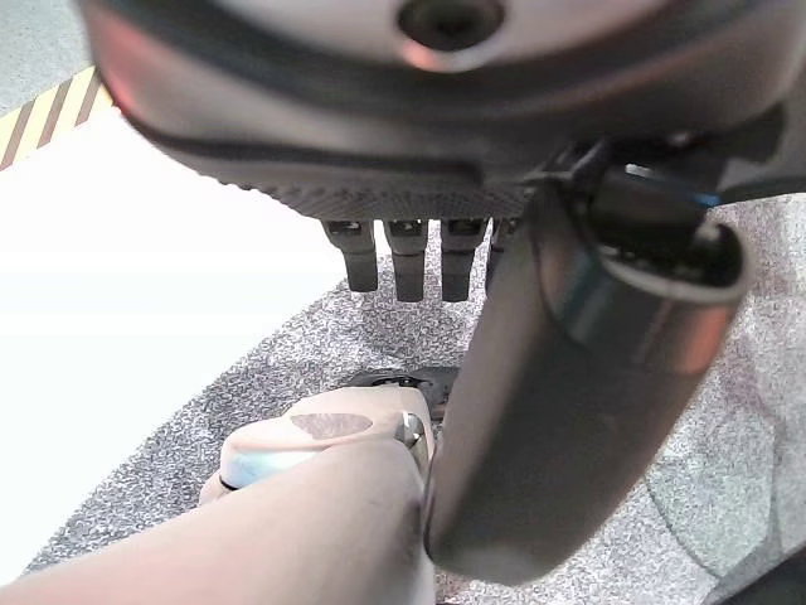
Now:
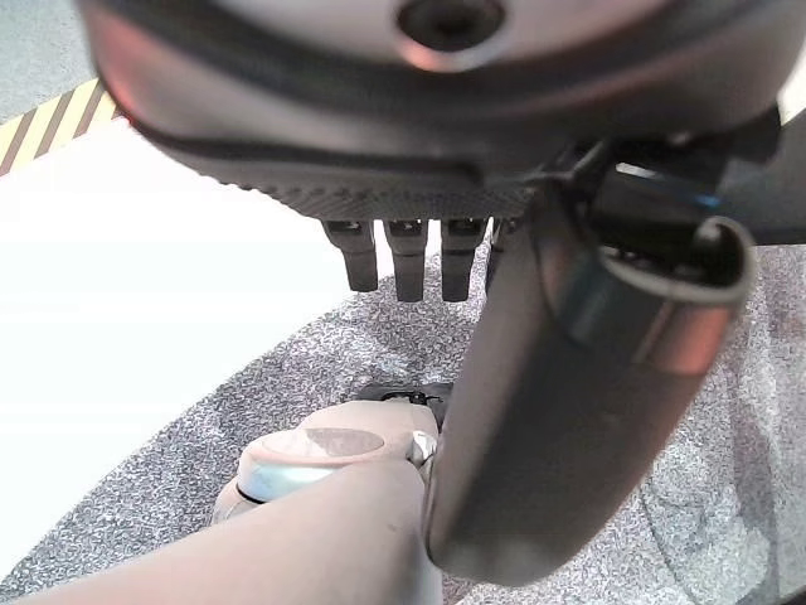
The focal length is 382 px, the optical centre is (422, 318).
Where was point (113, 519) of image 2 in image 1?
[107, 531]
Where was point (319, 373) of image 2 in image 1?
[306, 366]
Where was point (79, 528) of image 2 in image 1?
[72, 542]
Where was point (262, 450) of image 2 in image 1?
[243, 438]
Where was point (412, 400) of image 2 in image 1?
[402, 384]
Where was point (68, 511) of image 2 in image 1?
[60, 526]
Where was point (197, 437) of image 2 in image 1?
[186, 441]
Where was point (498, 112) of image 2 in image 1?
on the gripper
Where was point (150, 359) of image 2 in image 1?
[132, 365]
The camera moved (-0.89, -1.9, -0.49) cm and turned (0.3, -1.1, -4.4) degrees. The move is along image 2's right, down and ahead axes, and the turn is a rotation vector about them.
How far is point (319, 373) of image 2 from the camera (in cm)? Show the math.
Match in image 1: (306, 366)
Lens distortion: small
Corrected for the turn = (306, 366) rotated by (-0.3, 1.1, 4.4) degrees = (310, 359)
Parallax in y = 359 - 373 = -14 px
Pixels from centre = 359 - 318 = 41 px
Depth = (focal length * move down - pixels from centre * move ahead) / parallax = (382 * (-1.9) - 41 * (-0.49)) / (-14) = (-725.8 - (-20.09)) / (-14) = -705.71 / (-14) = 50.4 cm
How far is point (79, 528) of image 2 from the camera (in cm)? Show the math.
Match in image 1: (72, 542)
Lens distortion: small
Corrected for the turn = (72, 542) rotated by (-0.3, 1.1, 4.4) degrees = (68, 514)
Parallax in y = 514 - 528 = -14 px
Pixels from centre = 514 - 318 = 196 px
Depth = (focal length * move down - pixels from centre * move ahead) / parallax = (382 * (-1.9) - 196 * (-0.49)) / (-14) = (-725.8 - (-96.04)) / (-14) = -629.76 / (-14) = 45.0 cm
